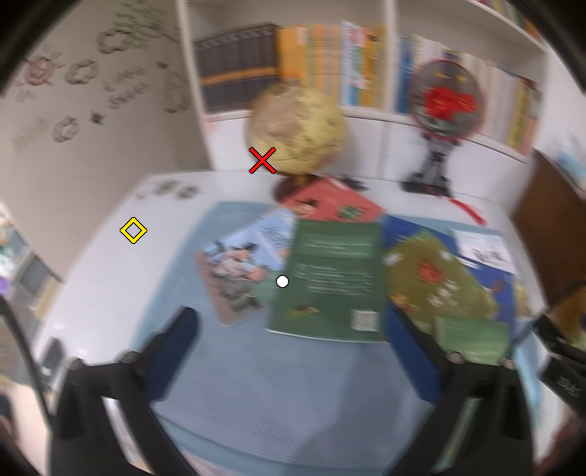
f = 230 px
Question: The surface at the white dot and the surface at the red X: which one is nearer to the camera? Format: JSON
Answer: {"result": "surface at the white dot"}

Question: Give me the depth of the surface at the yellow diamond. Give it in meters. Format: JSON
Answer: {"result_m": 0.498}

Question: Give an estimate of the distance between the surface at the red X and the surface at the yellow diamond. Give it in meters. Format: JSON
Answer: {"result_m": 0.391}

